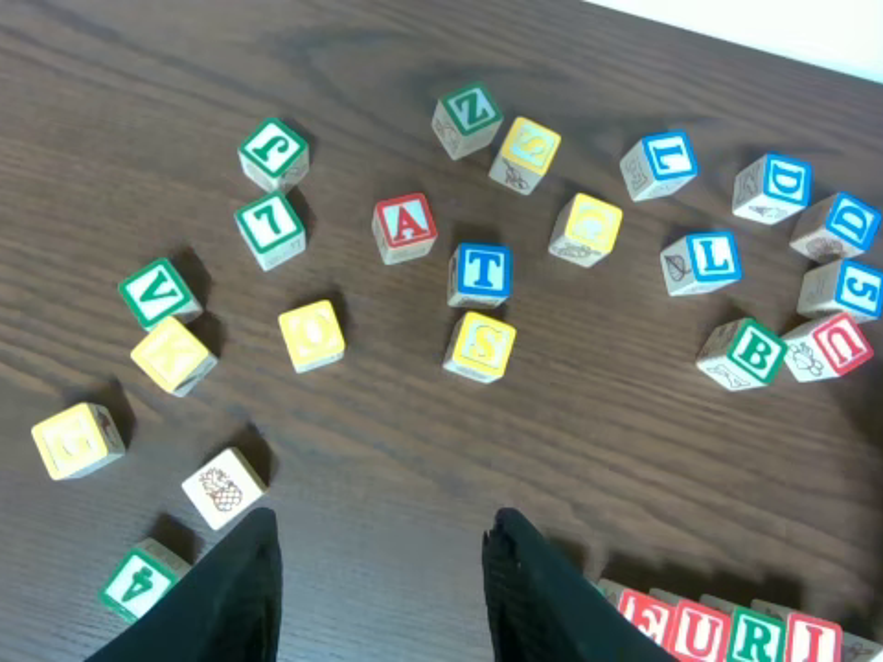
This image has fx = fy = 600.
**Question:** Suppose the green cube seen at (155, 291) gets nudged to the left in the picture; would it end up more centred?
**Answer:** no

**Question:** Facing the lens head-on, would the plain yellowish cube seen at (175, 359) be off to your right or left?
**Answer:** right

